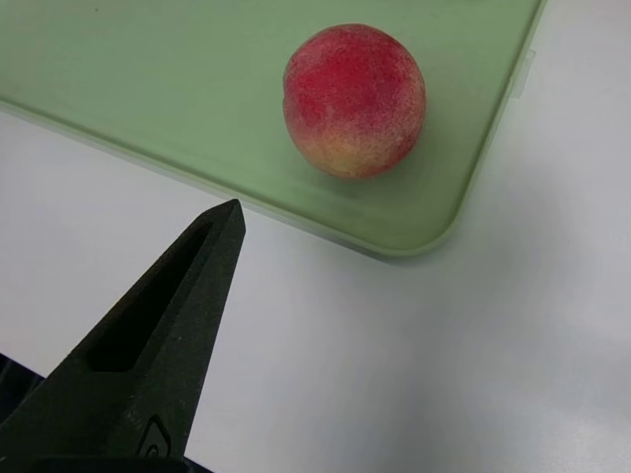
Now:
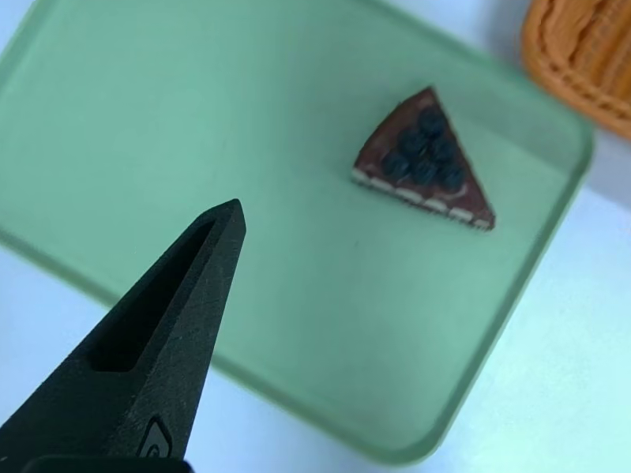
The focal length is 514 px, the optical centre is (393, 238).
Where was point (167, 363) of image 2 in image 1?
on the gripper
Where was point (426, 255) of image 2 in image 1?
[418, 31]
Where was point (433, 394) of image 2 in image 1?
[447, 174]
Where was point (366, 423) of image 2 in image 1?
[373, 219]
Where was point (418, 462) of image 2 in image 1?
[435, 249]
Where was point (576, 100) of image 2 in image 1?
out of view
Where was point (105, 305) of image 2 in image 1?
[99, 148]
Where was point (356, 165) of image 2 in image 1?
out of view
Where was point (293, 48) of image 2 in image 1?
out of view
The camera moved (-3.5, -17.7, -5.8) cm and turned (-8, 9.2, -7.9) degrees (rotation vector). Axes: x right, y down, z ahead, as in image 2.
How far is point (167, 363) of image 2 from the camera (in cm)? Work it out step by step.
Match in image 1: it moves with the camera, so can't triangulate
Estimated depth ≈ 7.9 cm
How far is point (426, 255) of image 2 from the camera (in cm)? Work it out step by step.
Match in image 1: (418, 31)
Lens distortion: small
Without the rotation = (418, 31) rotated by (8, -9.2, 7.9) degrees = (370, -58)
Disparity in y = -58 − 255 = -313 px
Pixels from centre = -58 − 238 = -296 px
Depth = (focal length × move down − pixels from centre × move ahead) / disparity = (514 × (-17.7) − (-296) × (-5.8)) / (-313) = (-9097.8 − 1716.8) / (-313) = -10814.6 / (-313) = 34.6 cm
